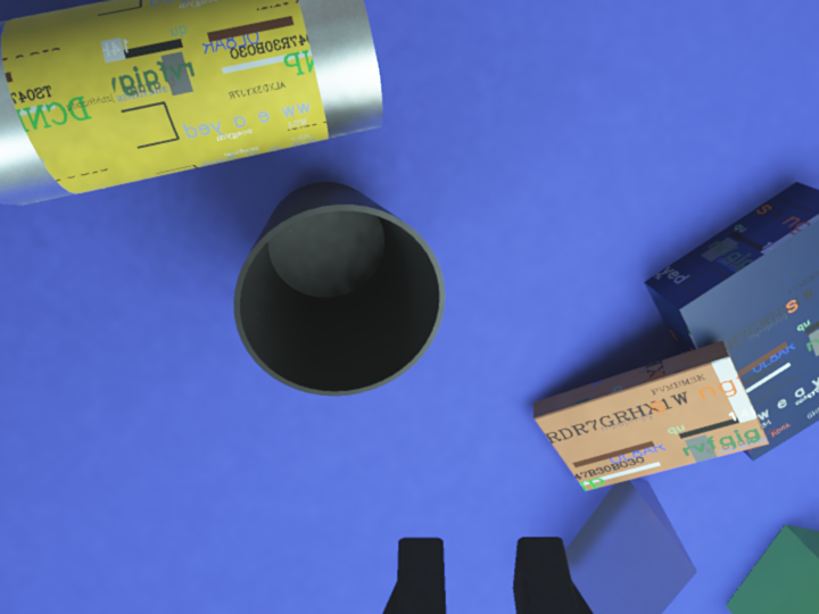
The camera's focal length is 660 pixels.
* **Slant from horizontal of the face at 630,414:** 22°
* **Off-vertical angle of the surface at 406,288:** 9°
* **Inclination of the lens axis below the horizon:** 62°
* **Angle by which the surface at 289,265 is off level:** 0°
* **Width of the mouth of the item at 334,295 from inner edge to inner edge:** 0.053 m
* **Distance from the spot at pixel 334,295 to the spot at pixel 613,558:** 0.170 m
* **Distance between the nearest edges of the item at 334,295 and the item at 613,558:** 0.147 m
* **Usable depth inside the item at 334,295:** 0.048 m
